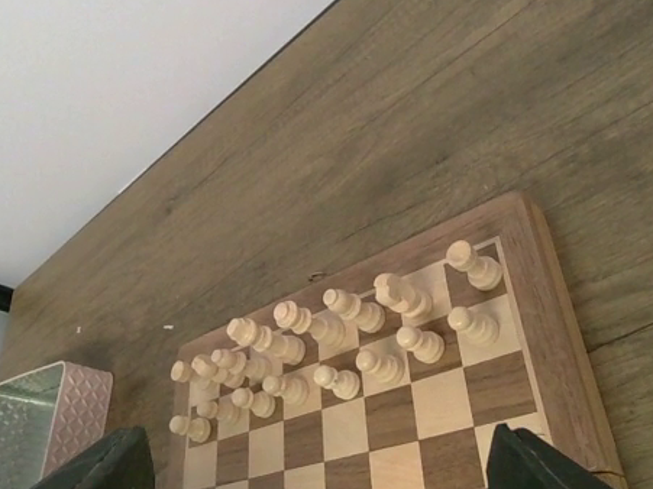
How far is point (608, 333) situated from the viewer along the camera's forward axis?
26.7cm

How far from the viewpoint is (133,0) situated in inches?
21.51

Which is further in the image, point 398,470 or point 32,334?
point 32,334

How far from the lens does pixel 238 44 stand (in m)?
0.604

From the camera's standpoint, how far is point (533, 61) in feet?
1.184

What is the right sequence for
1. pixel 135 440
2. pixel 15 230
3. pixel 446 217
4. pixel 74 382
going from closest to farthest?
pixel 135 440 → pixel 446 217 → pixel 74 382 → pixel 15 230

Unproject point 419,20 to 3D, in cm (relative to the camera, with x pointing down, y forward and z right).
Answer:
(-17.6, 45.1, 7.3)

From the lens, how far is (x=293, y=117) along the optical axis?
0.515 metres

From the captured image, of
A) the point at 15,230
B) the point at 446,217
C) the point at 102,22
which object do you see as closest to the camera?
the point at 446,217

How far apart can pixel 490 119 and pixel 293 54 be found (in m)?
0.261

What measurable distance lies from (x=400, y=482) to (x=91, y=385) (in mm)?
355

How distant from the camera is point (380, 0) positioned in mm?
498

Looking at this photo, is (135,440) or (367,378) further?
(367,378)

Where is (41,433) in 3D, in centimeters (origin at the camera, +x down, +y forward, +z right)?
(21.1, 61.0, -31.8)

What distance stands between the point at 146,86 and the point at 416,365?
1.556ft

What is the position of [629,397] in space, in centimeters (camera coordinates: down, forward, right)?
(6.8, 25.0, 13.4)

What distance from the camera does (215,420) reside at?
0.383m

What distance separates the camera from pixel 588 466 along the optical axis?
0.226 meters

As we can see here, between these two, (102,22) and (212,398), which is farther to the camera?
(102,22)

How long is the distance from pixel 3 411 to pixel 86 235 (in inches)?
9.29

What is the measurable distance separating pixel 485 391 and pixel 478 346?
2.2 cm

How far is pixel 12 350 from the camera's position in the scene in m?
0.745

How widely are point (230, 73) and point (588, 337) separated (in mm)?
487
